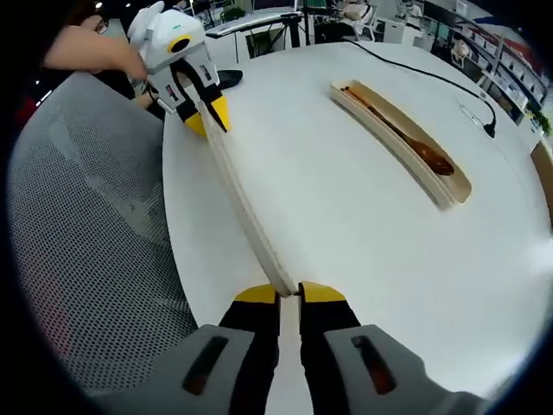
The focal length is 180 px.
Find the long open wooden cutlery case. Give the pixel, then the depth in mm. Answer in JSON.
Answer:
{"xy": [406, 143], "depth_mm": 170}

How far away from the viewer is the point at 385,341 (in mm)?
44

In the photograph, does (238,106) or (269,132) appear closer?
(269,132)

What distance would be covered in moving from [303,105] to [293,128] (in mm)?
55

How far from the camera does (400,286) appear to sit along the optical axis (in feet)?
0.391

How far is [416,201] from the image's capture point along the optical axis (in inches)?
5.96

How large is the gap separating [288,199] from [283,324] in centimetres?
11.1

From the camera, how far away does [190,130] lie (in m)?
0.254

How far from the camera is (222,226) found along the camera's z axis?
0.548 feet

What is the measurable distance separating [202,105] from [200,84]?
0.122 feet

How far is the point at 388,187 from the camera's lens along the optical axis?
0.536 feet

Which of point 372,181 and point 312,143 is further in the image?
point 312,143

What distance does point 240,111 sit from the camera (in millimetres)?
254

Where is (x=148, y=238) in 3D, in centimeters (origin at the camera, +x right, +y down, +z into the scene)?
(-17.3, 4.5, 18.0)

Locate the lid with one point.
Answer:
(246,207)

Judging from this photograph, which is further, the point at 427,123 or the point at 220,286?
the point at 427,123

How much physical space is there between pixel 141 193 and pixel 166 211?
0.078 meters

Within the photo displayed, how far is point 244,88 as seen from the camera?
11.58 inches

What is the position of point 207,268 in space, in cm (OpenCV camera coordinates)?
(-7.1, 6.0, 14.9)
